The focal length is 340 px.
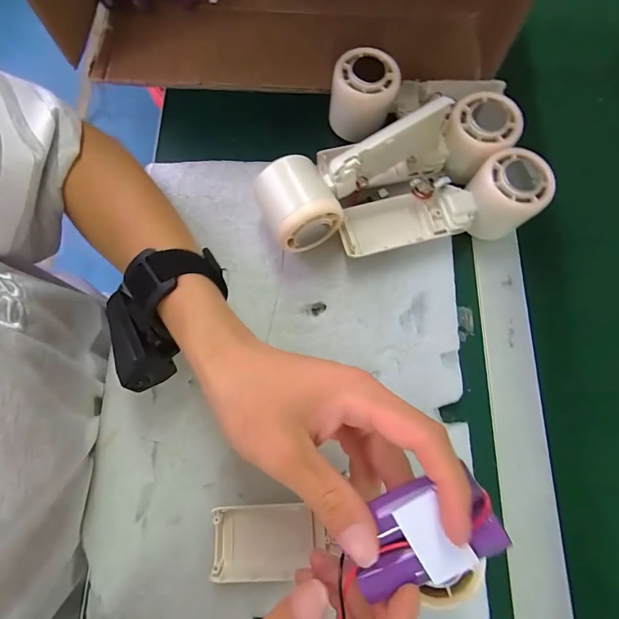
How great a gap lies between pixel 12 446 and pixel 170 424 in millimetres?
98

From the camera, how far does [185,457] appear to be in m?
0.257

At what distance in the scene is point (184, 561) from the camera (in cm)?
23.8

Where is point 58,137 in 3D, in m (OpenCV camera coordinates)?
(-0.158, -0.109, 0.218)

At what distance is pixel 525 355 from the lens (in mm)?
287

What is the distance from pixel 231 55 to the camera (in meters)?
0.349

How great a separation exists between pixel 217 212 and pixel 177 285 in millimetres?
131

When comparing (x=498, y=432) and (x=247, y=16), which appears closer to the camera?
(x=498, y=432)

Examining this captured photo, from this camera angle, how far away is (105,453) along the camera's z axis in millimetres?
258

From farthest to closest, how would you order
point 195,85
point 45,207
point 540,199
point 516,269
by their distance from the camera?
1. point 195,85
2. point 516,269
3. point 540,199
4. point 45,207

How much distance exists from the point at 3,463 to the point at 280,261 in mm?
213

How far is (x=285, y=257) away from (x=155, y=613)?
270 mm

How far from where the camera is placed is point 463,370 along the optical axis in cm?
28.4

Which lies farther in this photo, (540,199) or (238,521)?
(540,199)

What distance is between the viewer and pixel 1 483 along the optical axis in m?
0.170

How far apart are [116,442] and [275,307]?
0.158 meters

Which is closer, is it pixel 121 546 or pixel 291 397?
pixel 291 397

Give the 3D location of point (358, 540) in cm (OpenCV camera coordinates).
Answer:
(2.0, 9.6, 14.3)

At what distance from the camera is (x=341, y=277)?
295mm

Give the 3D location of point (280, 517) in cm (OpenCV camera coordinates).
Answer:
(-1.9, 13.9, 23.0)

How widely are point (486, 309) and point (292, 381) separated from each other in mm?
215

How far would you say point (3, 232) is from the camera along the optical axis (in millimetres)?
211

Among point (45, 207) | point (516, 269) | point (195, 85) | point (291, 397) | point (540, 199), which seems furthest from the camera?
point (195, 85)
